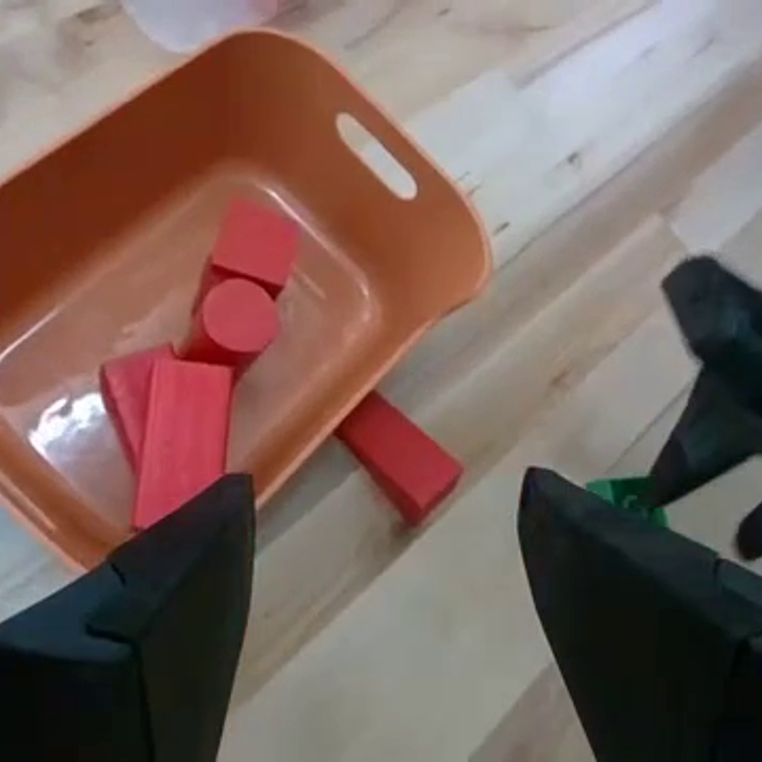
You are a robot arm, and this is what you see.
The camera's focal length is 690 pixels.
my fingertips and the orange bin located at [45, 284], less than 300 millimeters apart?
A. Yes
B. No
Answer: A.
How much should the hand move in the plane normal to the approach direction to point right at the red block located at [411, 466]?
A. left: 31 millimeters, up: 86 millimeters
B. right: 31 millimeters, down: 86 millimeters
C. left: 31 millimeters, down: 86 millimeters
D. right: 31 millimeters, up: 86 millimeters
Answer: B.
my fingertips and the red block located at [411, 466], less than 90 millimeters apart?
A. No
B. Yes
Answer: A.
